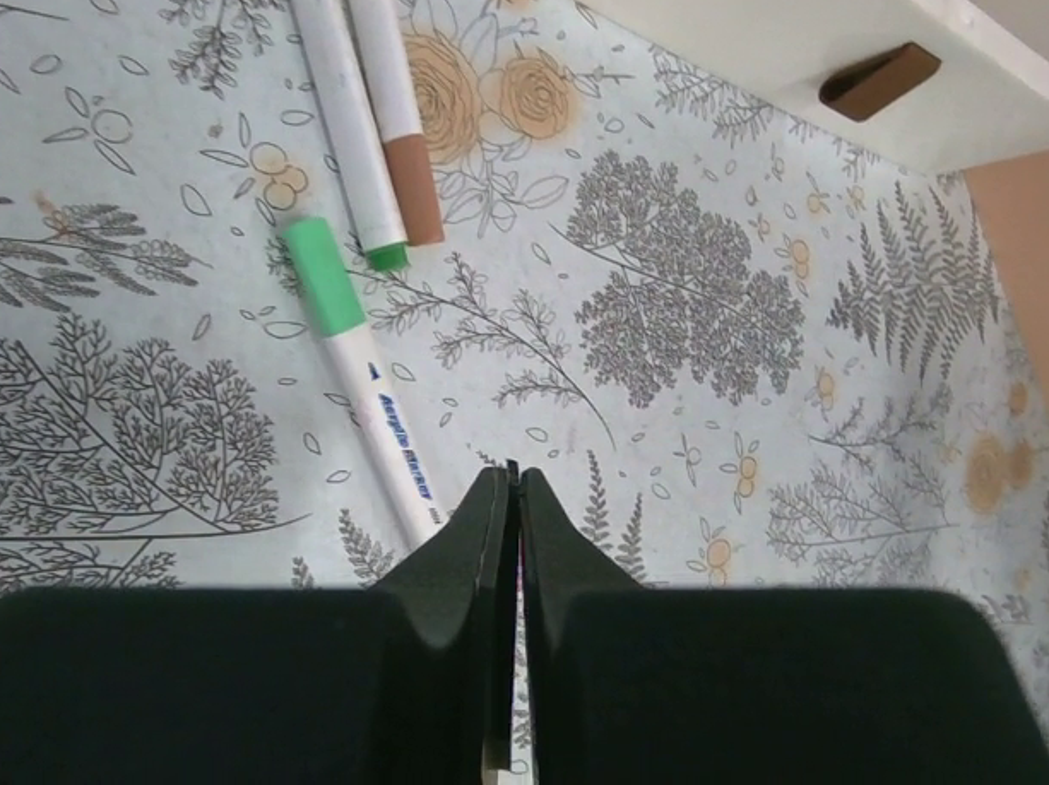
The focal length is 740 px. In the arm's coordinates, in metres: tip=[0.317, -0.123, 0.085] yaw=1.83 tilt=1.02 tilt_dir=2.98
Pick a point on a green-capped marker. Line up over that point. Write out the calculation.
Green-capped marker: at (363, 401)
Spot straight below the gripper: (376, 451)
Offset right in the image ≈ -0.005 m
Offset up in the image ≈ 0.014 m
Image right, in the arm's axes = (cos(yaw), sin(yaw)) = (cos(1.83), sin(1.83)) = (-0.256, 0.967)
Image up, in the arm's axes = (-sin(yaw), cos(yaw)) = (-0.967, -0.256)
Move = offset right × image right + offset up × image up = -0.005 × (-0.256, 0.967) + 0.014 × (-0.967, -0.256) = (-0.012, -0.008) m
Goal = tip + move = (0.317, -0.123) + (-0.012, -0.008) = (0.305, -0.131) m
Length of the move = √((-0.012)² + (-0.008)²) = 0.014 m
Lined up before the move (within 0.02 m)? 0.014 < 0.02, so yes
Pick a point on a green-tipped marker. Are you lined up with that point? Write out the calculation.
Green-tipped marker: at (343, 103)
Spot straight below the gripper: (376, 451)
Offset right in the image ≈ -0.015 m
Offset up in the image ≈ 0.093 m
Image right, in the arm's axes = (cos(yaw), sin(yaw)) = (cos(1.83), sin(1.83)) = (-0.256, 0.967)
Image up, in the arm's axes = (-sin(yaw), cos(yaw)) = (-0.967, -0.256)
Move = offset right × image right + offset up × image up = -0.015 × (-0.256, 0.967) + 0.093 × (-0.967, -0.256) = (-0.086, -0.038) m
Goal = tip + move = (0.317, -0.123) + (-0.086, -0.038) = (0.231, -0.161) m
Length of the move = √((-0.086)² + (-0.038)²) = 0.094 m
Lined up (within 0.02 m)? 0.094 ≥ 0.02, so no
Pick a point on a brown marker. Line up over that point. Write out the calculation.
Brown marker: at (397, 118)
Spot straight below the gripper: (376, 451)
Offset right in the image ≈ 0.001 m
Offset up in the image ≈ 0.092 m
Image right, in the arm's axes = (cos(yaw), sin(yaw)) = (cos(1.83), sin(1.83)) = (-0.256, 0.967)
Image up, in the arm's axes = (-sin(yaw), cos(yaw)) = (-0.967, -0.256)
Move = offset right × image right + offset up × image up = 0.001 × (-0.256, 0.967) + 0.092 × (-0.967, -0.256) = (-0.089, -0.023) m
Goal = tip + move = (0.317, -0.123) + (-0.089, -0.023) = (0.228, -0.146) m
Length of the move = √((-0.089)² + (-0.023)²) = 0.092 m
Lined up before the move (within 0.02 m)? 0.092 ≥ 0.02, so no
